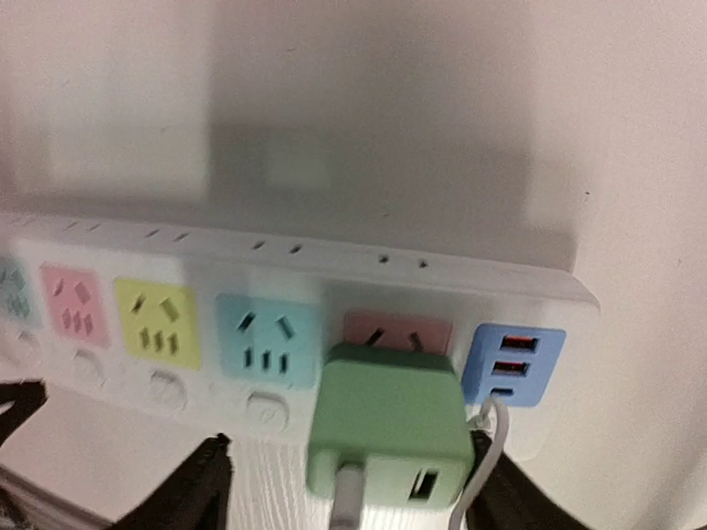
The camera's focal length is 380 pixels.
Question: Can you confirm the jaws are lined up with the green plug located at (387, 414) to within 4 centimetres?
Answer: yes

